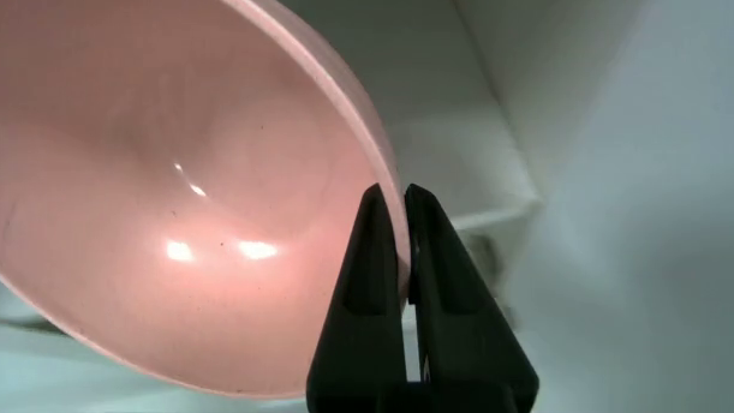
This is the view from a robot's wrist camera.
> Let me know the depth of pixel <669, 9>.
around 12 cm
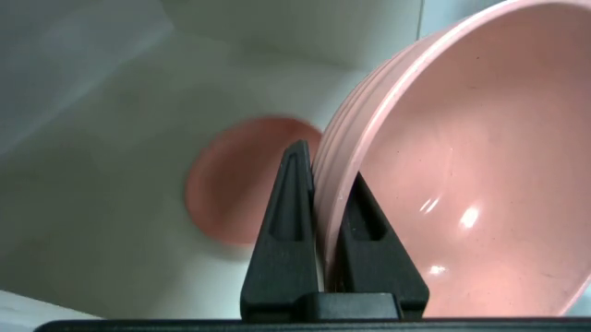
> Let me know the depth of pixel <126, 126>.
around 48 cm
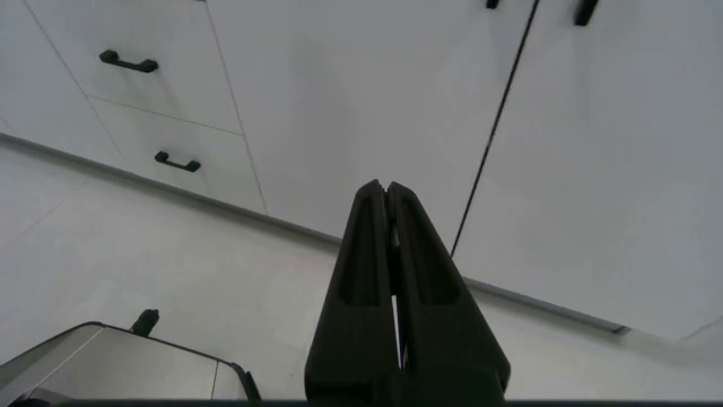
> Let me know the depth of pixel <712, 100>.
around 35 cm
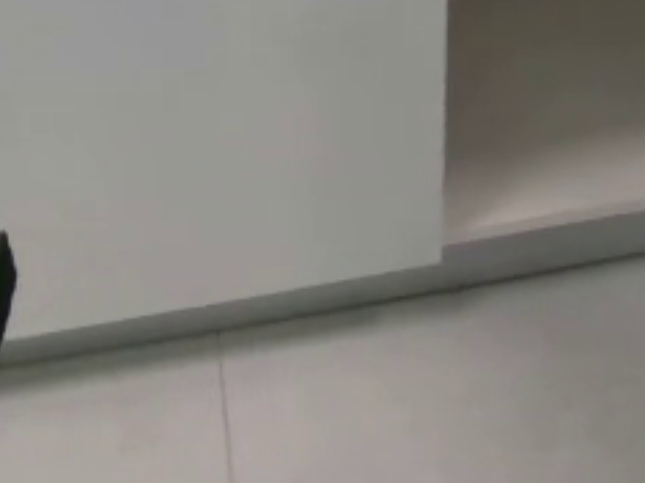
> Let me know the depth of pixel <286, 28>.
around 59 cm
